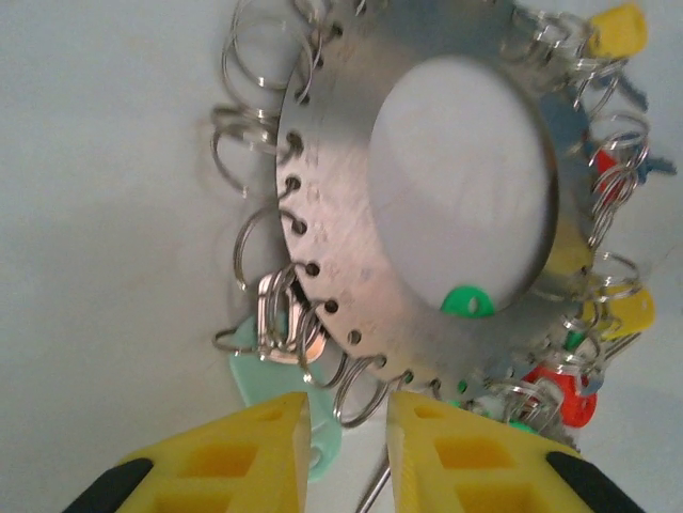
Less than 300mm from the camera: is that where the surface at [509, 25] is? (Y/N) Y
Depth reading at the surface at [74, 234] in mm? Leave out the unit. 91
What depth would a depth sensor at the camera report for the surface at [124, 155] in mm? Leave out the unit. 95
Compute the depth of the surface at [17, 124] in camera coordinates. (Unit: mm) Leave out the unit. 86
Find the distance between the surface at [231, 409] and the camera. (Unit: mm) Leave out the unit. 108
